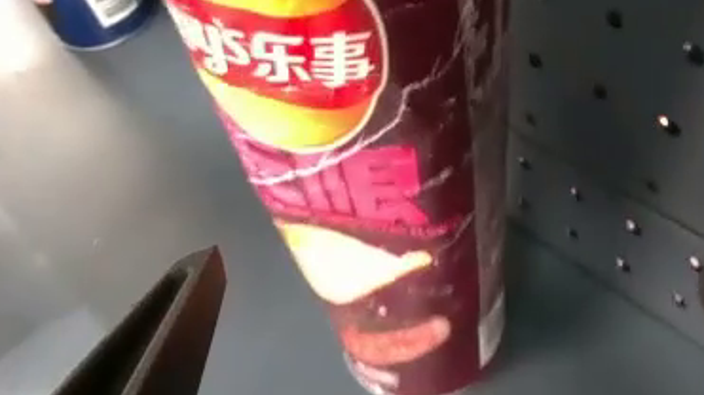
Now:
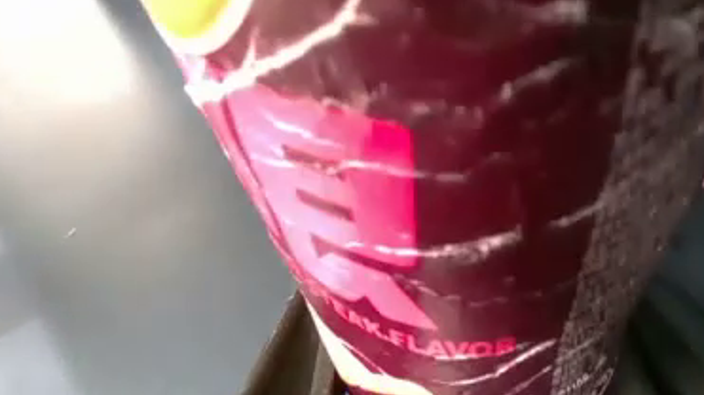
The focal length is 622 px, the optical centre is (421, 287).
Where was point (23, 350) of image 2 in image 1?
[76, 326]
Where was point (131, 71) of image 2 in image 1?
[118, 115]
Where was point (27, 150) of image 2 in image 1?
[45, 183]
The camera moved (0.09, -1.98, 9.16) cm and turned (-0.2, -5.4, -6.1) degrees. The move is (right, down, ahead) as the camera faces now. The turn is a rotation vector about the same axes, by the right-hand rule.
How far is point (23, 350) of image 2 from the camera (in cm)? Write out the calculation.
Match in image 1: (76, 326)
Lens distortion: small
Without the rotation = (76, 326) rotated by (0.2, 5.4, 6.1) degrees = (147, 290)
Shift in x = 147 - 23 = 124 px
Pixels from centre = 147 - 421 = -274 px
Depth = (focal length * move right - pixels from centre * move ahead) / shift = (622 * 0.09 - (-274) * 9.16) / 124 = (55.98 - (-2509.84)) / 124 = 2565.82 / 124 = 20.7 cm
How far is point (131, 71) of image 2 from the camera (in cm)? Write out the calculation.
Match in image 1: (118, 115)
Lens distortion: small
Without the rotation = (118, 115) rotated by (0.2, 5.4, 6.1) degrees = (206, 92)
Shift in x = 206 - 131 = 75 px
Pixels from centre = 206 - 421 = -215 px
Depth = (focal length * move right - pixels from centre * move ahead) / shift = (622 * 0.09 - (-215) * 9.16) / 75 = (55.98 - (-1969.4)) / 75 = 2025.38 / 75 = 27.0 cm
